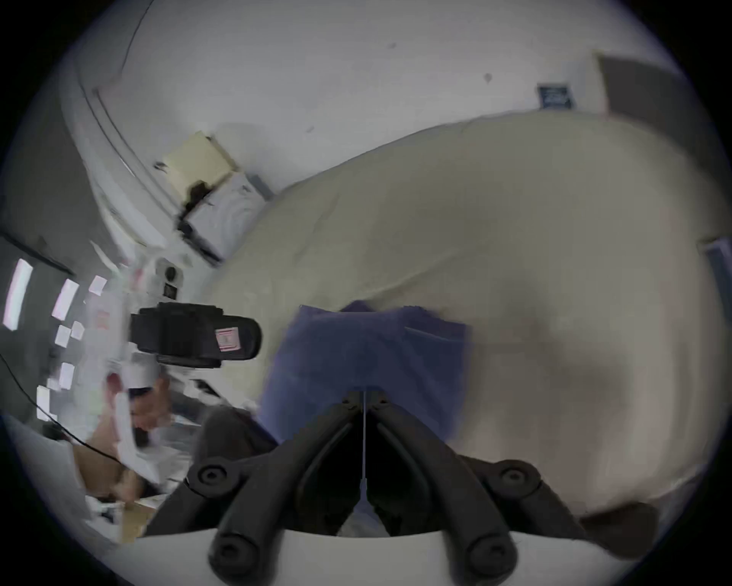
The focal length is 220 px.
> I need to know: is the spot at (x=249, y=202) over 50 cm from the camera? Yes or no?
yes
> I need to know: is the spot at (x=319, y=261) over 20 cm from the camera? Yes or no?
yes
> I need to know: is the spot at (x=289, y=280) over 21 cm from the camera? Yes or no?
yes
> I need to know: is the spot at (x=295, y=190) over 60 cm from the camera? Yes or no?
yes
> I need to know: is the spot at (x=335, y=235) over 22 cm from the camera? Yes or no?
yes
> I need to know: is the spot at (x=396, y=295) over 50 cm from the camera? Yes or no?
no
